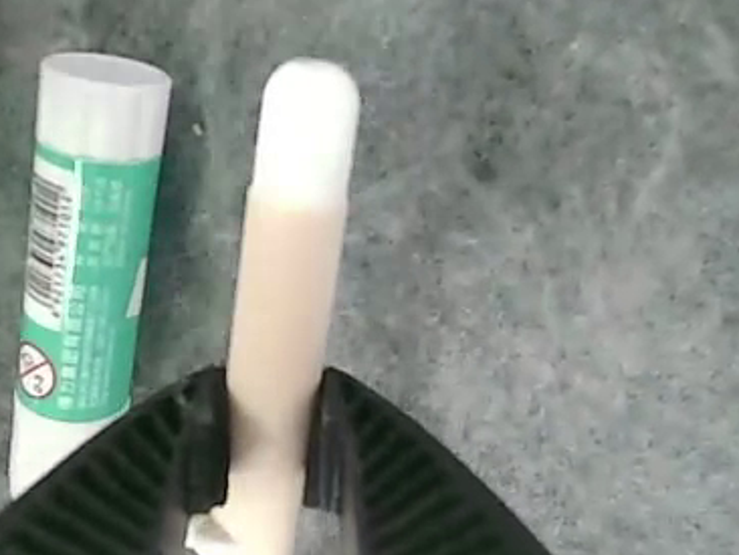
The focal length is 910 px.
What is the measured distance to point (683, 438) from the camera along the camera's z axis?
7.01 inches

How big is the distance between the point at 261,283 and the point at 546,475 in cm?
8.6

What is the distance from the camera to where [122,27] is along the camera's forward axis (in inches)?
5.79

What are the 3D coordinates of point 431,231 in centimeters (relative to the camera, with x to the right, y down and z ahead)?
(1.1, -0.8, 16.1)

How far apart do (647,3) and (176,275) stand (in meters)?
0.09

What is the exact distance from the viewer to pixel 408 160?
156 millimetres

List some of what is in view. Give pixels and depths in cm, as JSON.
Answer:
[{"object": "pale pen", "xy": [289, 212], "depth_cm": 11.6}, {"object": "green-and-white glue stick", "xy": [79, 263], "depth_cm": 14.4}]

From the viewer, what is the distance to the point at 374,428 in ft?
0.39

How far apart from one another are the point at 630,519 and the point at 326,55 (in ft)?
0.36

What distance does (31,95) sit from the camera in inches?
5.95

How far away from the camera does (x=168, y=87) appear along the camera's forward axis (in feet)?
0.47

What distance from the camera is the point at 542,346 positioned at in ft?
0.56

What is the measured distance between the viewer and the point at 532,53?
150mm

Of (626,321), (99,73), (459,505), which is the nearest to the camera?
(459,505)

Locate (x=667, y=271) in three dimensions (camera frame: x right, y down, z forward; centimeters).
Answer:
(5.3, -0.1, 16.5)

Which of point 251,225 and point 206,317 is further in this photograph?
point 206,317

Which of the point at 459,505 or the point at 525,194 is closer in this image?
the point at 459,505

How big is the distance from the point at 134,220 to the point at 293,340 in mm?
39
